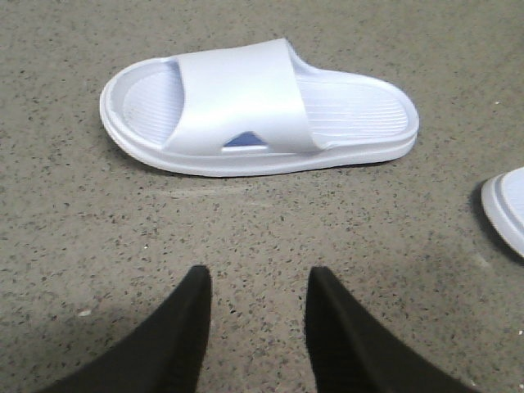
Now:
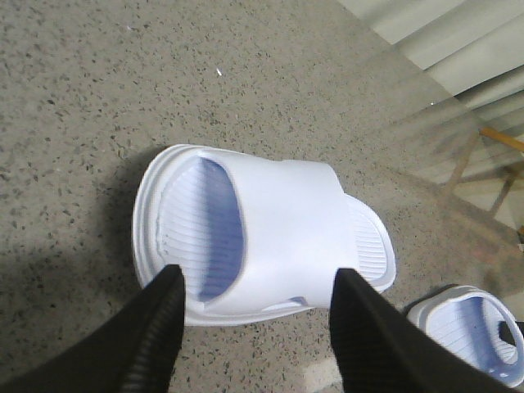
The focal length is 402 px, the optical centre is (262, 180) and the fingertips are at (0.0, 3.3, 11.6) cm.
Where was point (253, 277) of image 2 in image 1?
[193, 118]
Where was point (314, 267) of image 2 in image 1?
[255, 110]
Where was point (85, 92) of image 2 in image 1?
[89, 51]
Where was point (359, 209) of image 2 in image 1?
[366, 83]
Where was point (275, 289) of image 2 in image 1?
[219, 126]
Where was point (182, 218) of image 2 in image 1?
[152, 103]
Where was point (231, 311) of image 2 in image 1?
[189, 149]
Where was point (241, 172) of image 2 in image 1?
[186, 59]
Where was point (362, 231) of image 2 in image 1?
[369, 99]
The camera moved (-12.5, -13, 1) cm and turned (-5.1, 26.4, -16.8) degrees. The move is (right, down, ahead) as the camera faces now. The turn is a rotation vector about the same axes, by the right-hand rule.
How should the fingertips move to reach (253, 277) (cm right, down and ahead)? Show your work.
Match in image 1: (193, 118)
Lens distortion: small
Without the rotation = (193, 118) rotated by (5.1, -26.4, 16.8) degrees = (2, 11)
Disparity in y = 11 - 277 = -266 px
Pixels from centre = 11 - 180 = -169 px
Depth = (focal length × move down - pixels from centre × move ahead) / disparity = (402 × (-13) - (-169) × 1) / (-266) = (-5226 - (-169)) / (-266) = -5057 / (-266) = 19.0 cm
Right of the camera = (x - centre x) × depth / focal length = (253 - 262) × 19.0 / 402 = -0.4 cm
Down from the camera = (y - centre y) × depth / focal length = (277 - 180) × 19.0 / 402 = 4.6 cm
Offset = (right, down, depth) - fingertips = (-0.4, 4.6, 19.0) - (0.0, 3.3, 11.6) = (-0.4, 1.3, 7.4) cm
Would the fingertips close on that exact spot? no
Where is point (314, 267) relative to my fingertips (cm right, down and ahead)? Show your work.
Match in image 1: (255, 110)
Lens distortion: small
Without the rotation = (255, 110) rotated by (5.1, -26.4, 16.8) degrees = (85, 34)
Disparity in y = 34 - 267 = -233 px
Pixels from centre = 34 - 180 = -146 px
Depth = (focal length × move down - pixels from centre × move ahead) / disparity = (402 × (-13) - (-146) × 1) / (-233) = (-5226 - (-146)) / (-233) = -5080 / (-233) = 21.8 cm
Right of the camera = (x - centre x) × depth / focal length = (314 - 262) × 21.8 / 402 = 2.8 cm
Down from the camera = (y - centre y) × depth / focal length = (267 - 180) × 21.8 / 402 = 4.7 cm
Offset = (right, down, depth) - fingertips = (2.8, 4.7, 21.8) - (0.0, 3.3, 11.6) = (2.8, 1.4, 10.2) cm
Would the fingertips close on that exact spot? no
